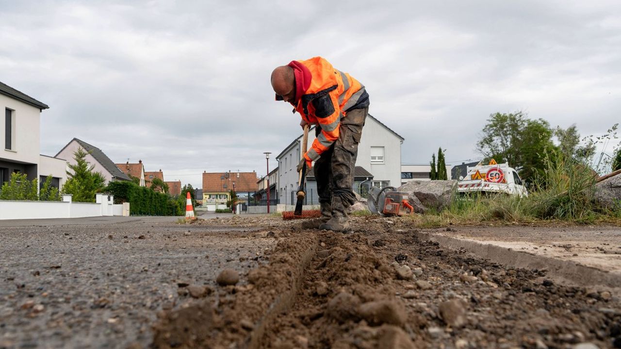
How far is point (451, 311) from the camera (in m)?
1.403
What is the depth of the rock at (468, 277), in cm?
217.2
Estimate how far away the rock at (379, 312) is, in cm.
124.6
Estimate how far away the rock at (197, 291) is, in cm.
153.8
